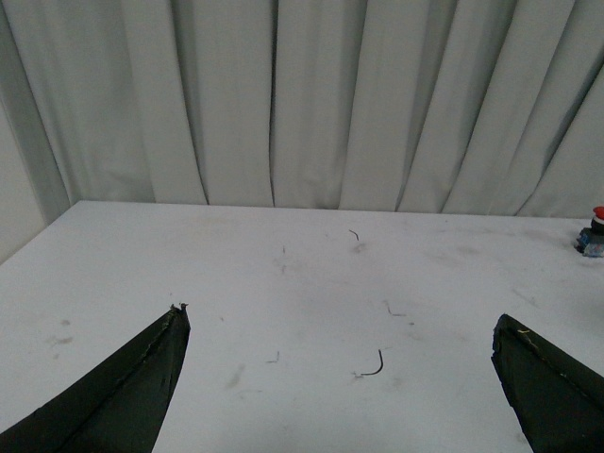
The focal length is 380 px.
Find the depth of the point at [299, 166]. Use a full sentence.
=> From the lens, the point at [299, 166] is about 25.0 inches away.
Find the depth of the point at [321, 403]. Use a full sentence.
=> From the lens, the point at [321, 403] is about 14.2 inches away.
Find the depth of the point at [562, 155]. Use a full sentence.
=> From the lens, the point at [562, 155] is about 24.3 inches away.
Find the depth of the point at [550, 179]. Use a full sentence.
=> From the lens, the point at [550, 179] is about 25.7 inches away.
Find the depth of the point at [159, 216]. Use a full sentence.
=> From the lens, the point at [159, 216] is about 25.7 inches away.
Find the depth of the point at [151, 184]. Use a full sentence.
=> From the lens, the point at [151, 184] is about 26.4 inches away.
